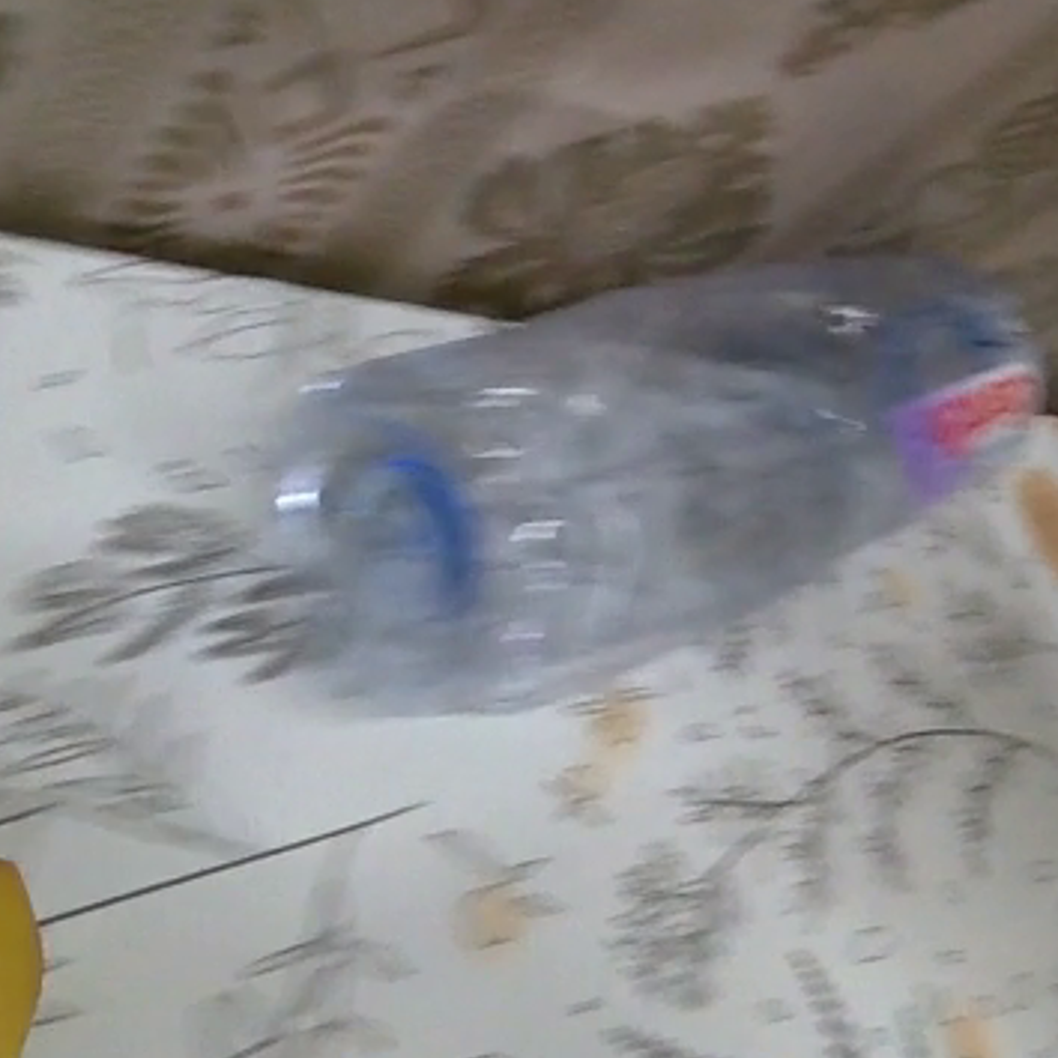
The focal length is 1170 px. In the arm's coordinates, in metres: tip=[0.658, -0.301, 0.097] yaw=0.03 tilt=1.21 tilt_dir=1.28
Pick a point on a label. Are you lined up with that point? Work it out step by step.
Label: pixel (954, 425)
Where the gripper would land if it went straight down: (253, 1041)
Error right in the image ≈ 0.088 m
Error up in the image ≈ 0.100 m
Image right, in the arm's axes = (cos(yaw), sin(yaw)) = (cos(0.03), sin(0.03)) = (1.000, 0.030)
Image up, in the arm's axes = (-sin(yaw), cos(yaw)) = (-0.030, 1.000)
Move = error right × image right + error up × image up = 0.088 × (1.000, 0.030) + 0.100 × (-0.030, 1.000) = (0.085, 0.103) m
Target = tip + move = (0.658, -0.301) + (0.085, 0.103) = (0.743, -0.198) m
Distance to move = √(0.085² + 0.103²) = 0.134 m
Lined up (within 0.02 m)? 0.134 ≥ 0.02, so no
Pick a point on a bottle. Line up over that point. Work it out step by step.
Bottle: pixel (754, 401)
Where the gripper would land if it went straight down: (253, 1041)
Error right in the image ≈ 0.043 m
Error up in the image ≈ 0.086 m
Image right, in the arm's axes = (cos(yaw), sin(yaw)) = (cos(0.03), sin(0.03)) = (1.000, 0.030)
Image up, in the arm's axes = (-sin(yaw), cos(yaw)) = (-0.030, 1.000)
Move = error right × image right + error up × image up = 0.043 × (1.000, 0.030) + 0.086 × (-0.030, 1.000) = (0.040, 0.087) m
Target = tip + move = (0.658, -0.301) + (0.040, 0.087) = (0.698, -0.214) m
Distance to move = √(0.040² + 0.087²) = 0.096 m
Already lined up (within 0.02 m)? 0.096 ≥ 0.02, so no
